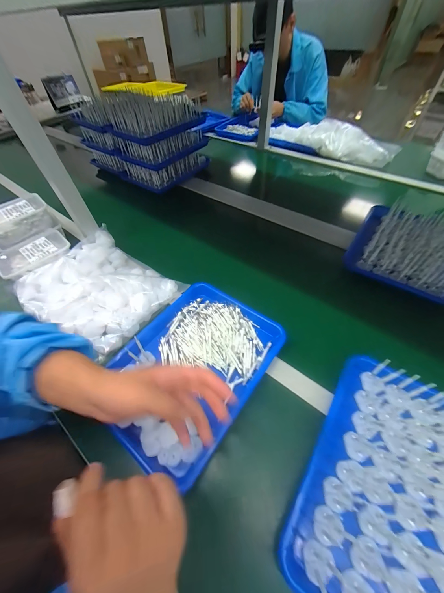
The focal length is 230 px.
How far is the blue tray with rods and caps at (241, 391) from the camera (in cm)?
44.2
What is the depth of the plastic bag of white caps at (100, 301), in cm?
53.2
